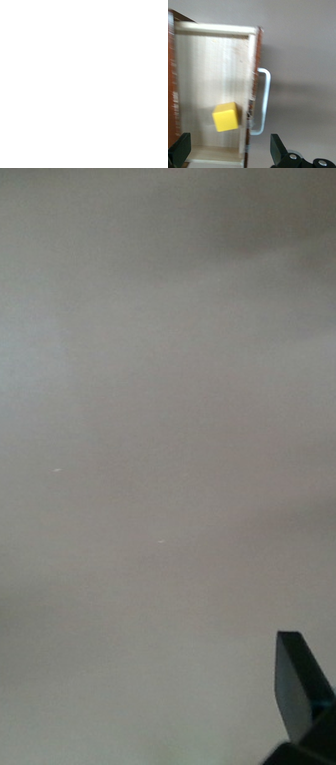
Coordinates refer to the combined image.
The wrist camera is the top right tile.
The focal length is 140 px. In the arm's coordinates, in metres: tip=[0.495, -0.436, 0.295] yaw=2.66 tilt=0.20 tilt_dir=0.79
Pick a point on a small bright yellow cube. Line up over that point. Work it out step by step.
Small bright yellow cube: at (226, 116)
Spot straight below the gripper: (239, 89)
Gap right in the image ≈ -0.028 m
Gap up in the image ≈ -0.047 m
Image right, in the arm's axes = (cos(yaw), sin(yaw)) = (cos(2.66), sin(2.66)) = (-0.886, 0.463)
Image up, in the arm's axes = (-sin(yaw), cos(yaw)) = (-0.463, -0.886)
Move = gap right × image right + gap up × image up = -0.028 × (-0.886, 0.463) + (-0.047) × (-0.463, -0.886) = (0.047, 0.029) m
Goal = tip + move = (0.495, -0.436) + (0.047, 0.029) = (0.542, -0.407) m
Distance to move = √(0.047² + 0.029²) = 0.055 m
Lined up before moving (within 0.02 m)? 0.055 ≥ 0.02, so no
